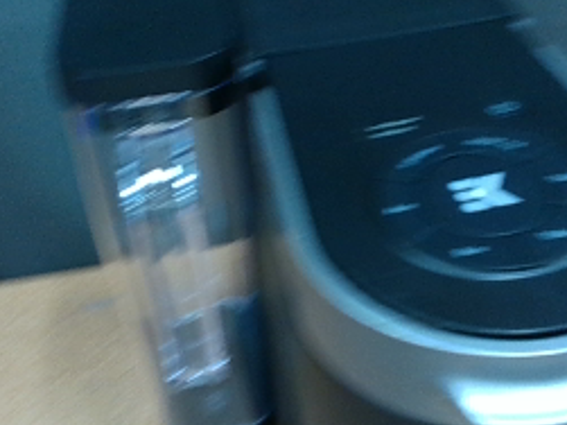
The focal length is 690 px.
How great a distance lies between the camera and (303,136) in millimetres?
242

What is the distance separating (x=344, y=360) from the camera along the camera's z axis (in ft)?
0.649

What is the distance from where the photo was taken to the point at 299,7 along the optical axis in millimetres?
314

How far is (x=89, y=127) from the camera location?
11.86 inches

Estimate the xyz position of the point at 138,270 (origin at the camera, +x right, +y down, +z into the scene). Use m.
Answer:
(-0.066, 0.026, 0.317)

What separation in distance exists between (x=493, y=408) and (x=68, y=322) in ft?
1.582

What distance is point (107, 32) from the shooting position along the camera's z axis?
0.310 metres

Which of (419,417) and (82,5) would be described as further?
(82,5)

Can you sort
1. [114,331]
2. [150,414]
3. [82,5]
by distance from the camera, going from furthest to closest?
[114,331], [150,414], [82,5]

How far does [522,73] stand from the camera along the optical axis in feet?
0.856

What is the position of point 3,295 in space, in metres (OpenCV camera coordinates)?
(-0.247, 0.073, 0.620)

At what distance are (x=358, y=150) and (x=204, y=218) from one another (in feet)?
0.310

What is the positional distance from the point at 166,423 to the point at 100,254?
0.220 m

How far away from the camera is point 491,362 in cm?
16.9

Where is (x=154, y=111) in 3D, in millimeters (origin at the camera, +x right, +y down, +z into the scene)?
(-54, -43, 296)

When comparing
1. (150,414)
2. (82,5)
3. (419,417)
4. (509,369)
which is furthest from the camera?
(150,414)

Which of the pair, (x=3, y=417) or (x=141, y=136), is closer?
(x=141, y=136)

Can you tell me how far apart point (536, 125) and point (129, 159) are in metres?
0.163

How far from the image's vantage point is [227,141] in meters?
0.317

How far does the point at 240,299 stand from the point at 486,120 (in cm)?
18.0

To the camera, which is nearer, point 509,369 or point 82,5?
point 509,369

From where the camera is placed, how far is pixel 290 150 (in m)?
0.237

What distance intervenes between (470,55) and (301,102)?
0.236 feet
